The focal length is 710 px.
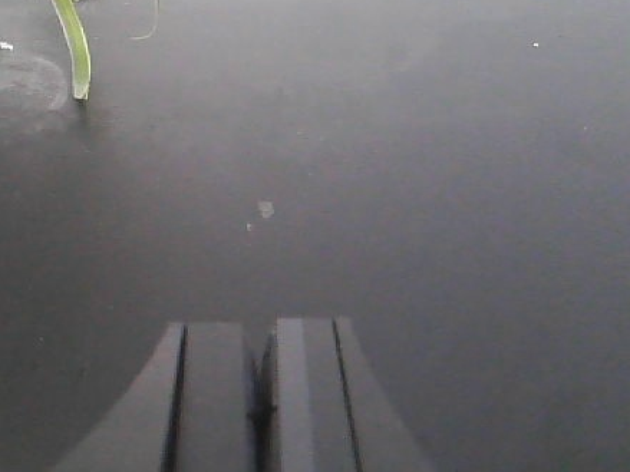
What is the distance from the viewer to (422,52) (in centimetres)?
50.5

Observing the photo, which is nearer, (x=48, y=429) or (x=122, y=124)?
(x=48, y=429)

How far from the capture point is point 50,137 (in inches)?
16.20

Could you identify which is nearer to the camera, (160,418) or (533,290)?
(160,418)

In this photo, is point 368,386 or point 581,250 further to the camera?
point 581,250

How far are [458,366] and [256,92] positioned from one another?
0.245 metres

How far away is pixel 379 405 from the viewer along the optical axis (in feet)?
0.320

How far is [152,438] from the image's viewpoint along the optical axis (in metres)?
0.087

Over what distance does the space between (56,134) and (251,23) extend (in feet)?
0.664

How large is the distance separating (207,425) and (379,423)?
2.2 cm

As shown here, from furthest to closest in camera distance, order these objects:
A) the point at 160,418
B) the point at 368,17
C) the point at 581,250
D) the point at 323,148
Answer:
the point at 368,17 > the point at 323,148 > the point at 581,250 > the point at 160,418

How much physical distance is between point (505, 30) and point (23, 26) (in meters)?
0.374

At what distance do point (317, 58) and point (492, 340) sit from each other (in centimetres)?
27.3

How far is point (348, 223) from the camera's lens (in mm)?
354

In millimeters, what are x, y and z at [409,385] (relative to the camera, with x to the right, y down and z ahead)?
(36, 57, 278)

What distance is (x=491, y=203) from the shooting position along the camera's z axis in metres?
0.368

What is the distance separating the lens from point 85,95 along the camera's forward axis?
448 millimetres

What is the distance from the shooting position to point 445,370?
28.3cm

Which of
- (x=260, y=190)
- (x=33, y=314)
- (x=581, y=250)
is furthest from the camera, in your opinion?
(x=260, y=190)

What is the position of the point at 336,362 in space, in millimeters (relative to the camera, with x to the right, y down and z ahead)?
(3, 18, 106)

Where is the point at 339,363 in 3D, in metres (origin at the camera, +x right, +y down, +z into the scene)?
(0.004, 0.019, 0.105)

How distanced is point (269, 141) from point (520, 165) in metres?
0.140

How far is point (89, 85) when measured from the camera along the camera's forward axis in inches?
18.28
